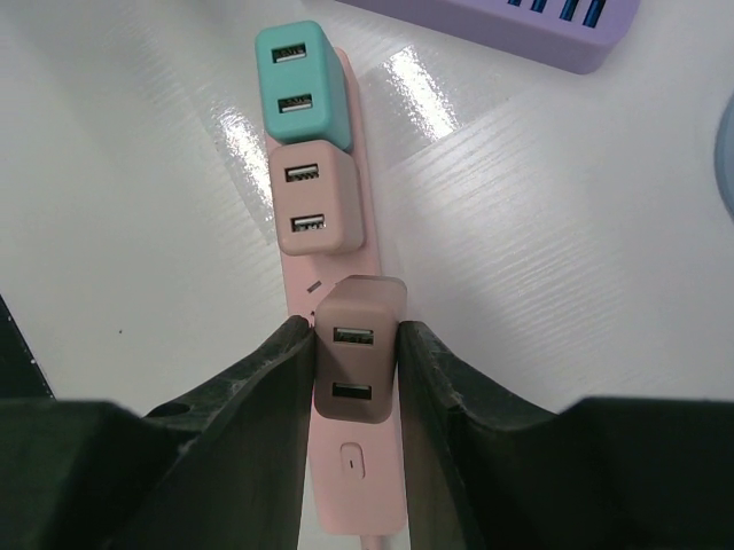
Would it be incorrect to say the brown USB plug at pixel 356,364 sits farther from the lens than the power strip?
Yes.
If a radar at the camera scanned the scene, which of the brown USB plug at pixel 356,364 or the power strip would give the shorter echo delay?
The brown USB plug.
